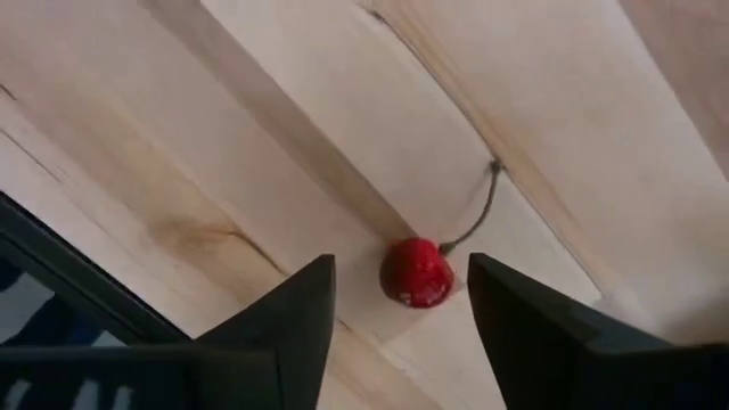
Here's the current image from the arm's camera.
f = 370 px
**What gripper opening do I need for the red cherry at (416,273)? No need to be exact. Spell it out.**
Twenty-four millimetres.

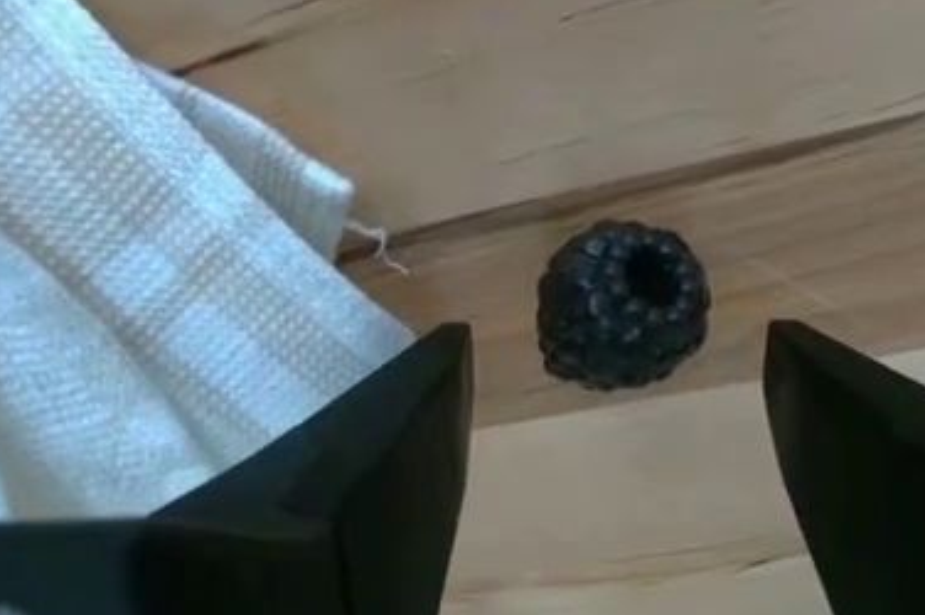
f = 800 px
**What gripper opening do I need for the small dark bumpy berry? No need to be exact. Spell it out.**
Twenty-two millimetres.

